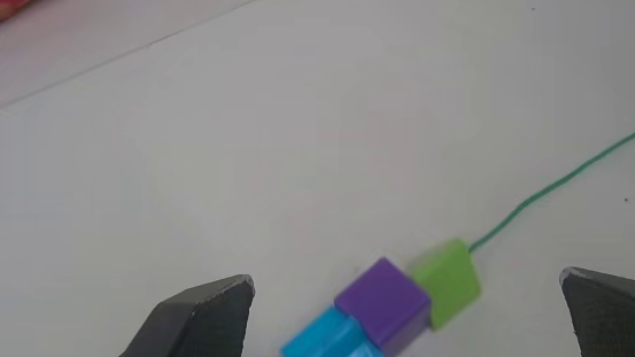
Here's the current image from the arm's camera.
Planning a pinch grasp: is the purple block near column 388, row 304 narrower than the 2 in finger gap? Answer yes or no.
Yes
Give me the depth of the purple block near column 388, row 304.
17 cm
